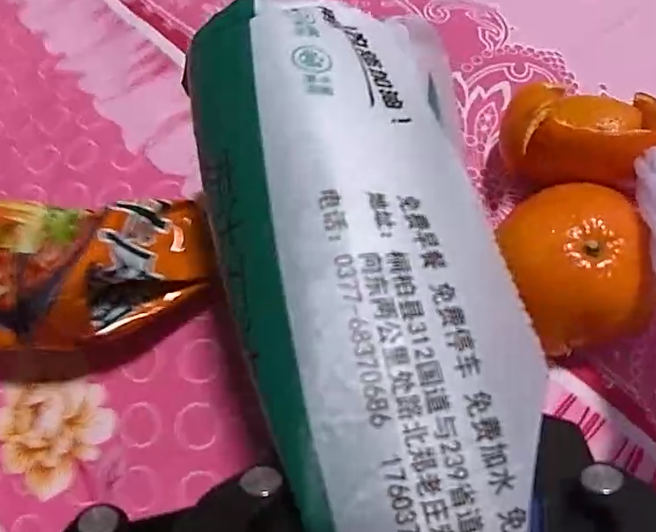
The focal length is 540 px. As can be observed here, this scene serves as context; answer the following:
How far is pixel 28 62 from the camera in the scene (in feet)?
0.791

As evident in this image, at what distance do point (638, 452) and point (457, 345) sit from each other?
120mm

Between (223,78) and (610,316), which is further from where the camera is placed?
(610,316)

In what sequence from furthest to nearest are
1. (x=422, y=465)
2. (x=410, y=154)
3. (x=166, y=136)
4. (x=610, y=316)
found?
(x=166, y=136)
(x=610, y=316)
(x=410, y=154)
(x=422, y=465)

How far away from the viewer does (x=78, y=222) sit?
15.6 cm

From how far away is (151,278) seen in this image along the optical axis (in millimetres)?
161

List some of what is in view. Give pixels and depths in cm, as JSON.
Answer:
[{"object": "tissue pack", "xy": [375, 316], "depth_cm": 8.0}]

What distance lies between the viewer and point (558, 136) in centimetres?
17.1

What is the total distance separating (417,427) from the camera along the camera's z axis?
0.075 meters

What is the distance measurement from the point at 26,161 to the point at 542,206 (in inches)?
8.31

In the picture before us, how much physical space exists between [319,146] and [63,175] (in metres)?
0.162

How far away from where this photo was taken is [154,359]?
0.172 meters

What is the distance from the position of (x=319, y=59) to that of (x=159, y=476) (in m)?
0.129

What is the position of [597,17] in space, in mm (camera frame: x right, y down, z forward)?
(142, -137, 246)

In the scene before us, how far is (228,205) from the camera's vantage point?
9.4 centimetres

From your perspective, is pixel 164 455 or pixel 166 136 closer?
pixel 164 455

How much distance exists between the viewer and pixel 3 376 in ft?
0.552

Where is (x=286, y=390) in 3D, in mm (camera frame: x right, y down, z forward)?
(-6, 18, 79)
